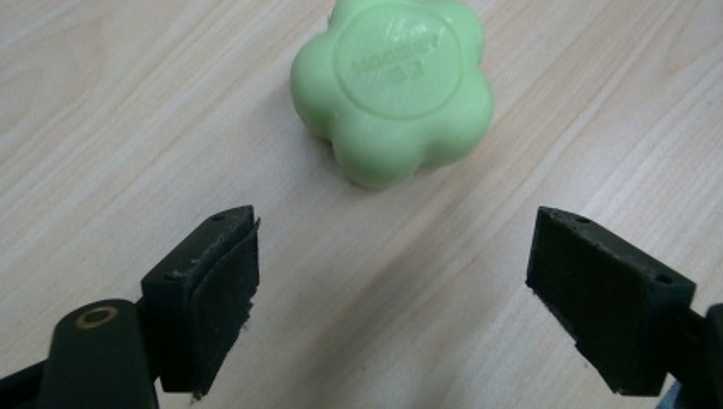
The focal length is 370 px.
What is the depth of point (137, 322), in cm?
6.0
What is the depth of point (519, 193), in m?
0.14
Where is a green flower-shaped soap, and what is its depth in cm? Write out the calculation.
Location: (393, 92)
Edges: (292, 93), (490, 93)
Size in the image = 490 - 292 = 198 px
Actual size ≈ 6.0 cm
Depth = focal length · actual size / size in the image = 370 · 6.0 / 198 = 11.2 cm
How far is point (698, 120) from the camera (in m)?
0.15
